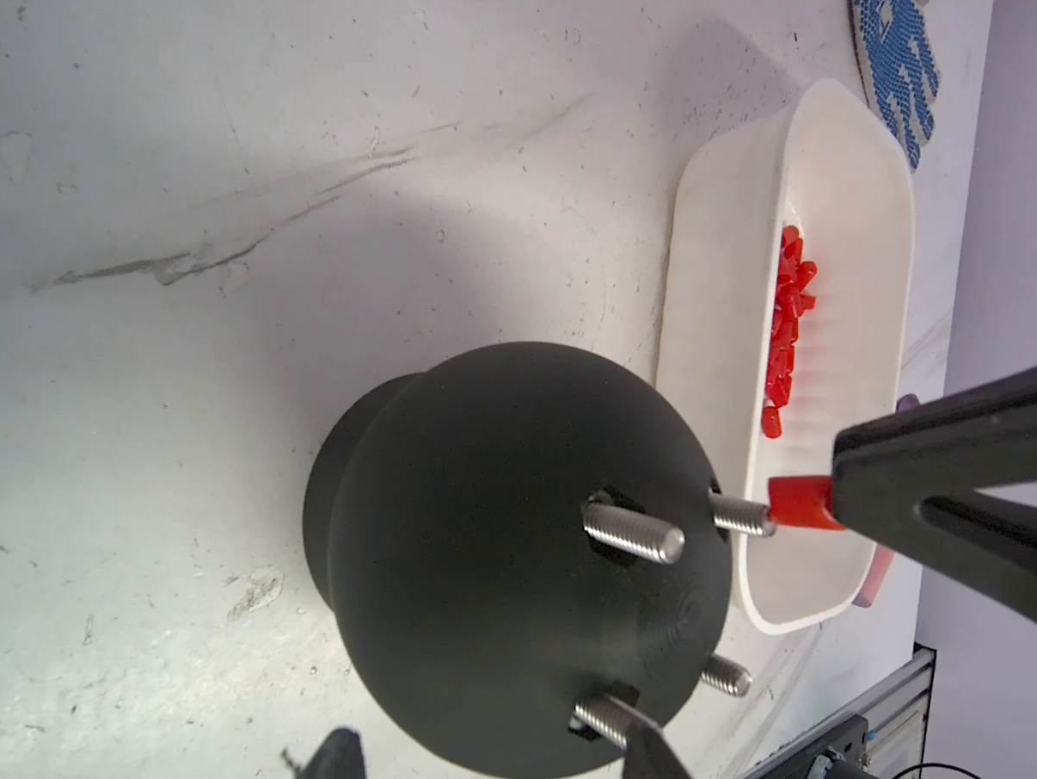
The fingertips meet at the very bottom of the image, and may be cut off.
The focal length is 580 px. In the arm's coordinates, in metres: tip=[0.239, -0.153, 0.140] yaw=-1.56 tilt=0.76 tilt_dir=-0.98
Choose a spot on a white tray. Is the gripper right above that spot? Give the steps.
White tray: at (812, 167)
Going straight down, the gripper lands at: (372, 656)
Gap right in the picture ≈ 0.300 m
Gap up in the picture ≈ 0.173 m
Picture right, in the arm's axes = (cos(yaw), sin(yaw)) = (cos(-1.56), sin(-1.56)) = (0.011, -1.000)
Picture up, in the arm's axes = (-sin(yaw), cos(yaw)) = (1.000, 0.011)
Move = gap right · picture right + gap up · picture up = 0.300 · (0.011, -1.000) + 0.173 · (1.000, 0.011) = (0.176, -0.298) m
Goal = tip + move = (0.239, -0.153) + (0.176, -0.298) = (0.415, -0.451) m
Distance to move = √(0.176² + (-0.298)²) = 0.346 m
Lined up (within 0.02 m)? 0.346 ≥ 0.02, so no
